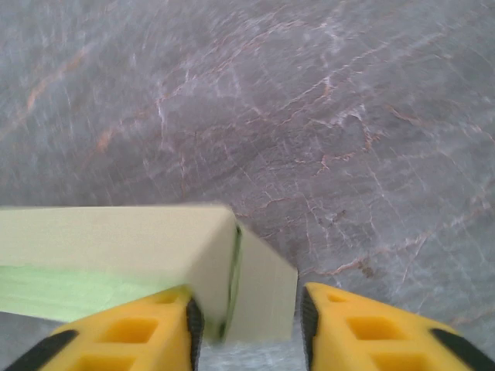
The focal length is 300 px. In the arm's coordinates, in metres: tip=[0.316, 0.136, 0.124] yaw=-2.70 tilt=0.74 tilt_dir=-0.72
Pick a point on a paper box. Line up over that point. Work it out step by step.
Paper box: at (74, 262)
Where the gripper would land: (309, 271)
Gap right in the picture ≈ -0.074 m
Gap up in the picture ≈ 0.010 m
Picture right, in the arm's axes = (cos(yaw), sin(yaw)) = (cos(-2.70), sin(-2.70)) = (-0.904, -0.427)
Picture up, in the arm's axes = (-sin(yaw), cos(yaw)) = (0.427, -0.904)
Move = gap right × picture right + gap up × picture up = -0.074 × (-0.904, -0.427) + 0.010 × (0.427, -0.904) = (0.071, 0.023) m
New position = tip + move = (0.316, 0.136) + (0.071, 0.023) = (0.387, 0.159) m
Length of the move = √(0.071² + 0.023²) = 0.075 m
Lined up before the move (within 0.02 m)? 0.075 ≥ 0.02, so no
